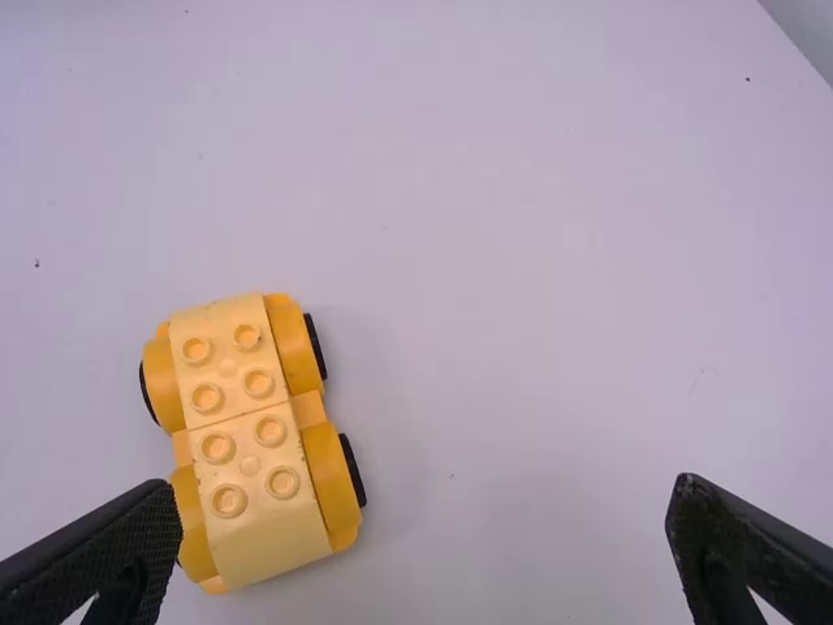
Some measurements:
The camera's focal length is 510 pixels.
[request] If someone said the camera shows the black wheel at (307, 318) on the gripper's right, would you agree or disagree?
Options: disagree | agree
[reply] disagree
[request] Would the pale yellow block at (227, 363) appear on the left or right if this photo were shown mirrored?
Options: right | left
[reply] right
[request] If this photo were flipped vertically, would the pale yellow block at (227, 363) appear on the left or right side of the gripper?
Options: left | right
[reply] left
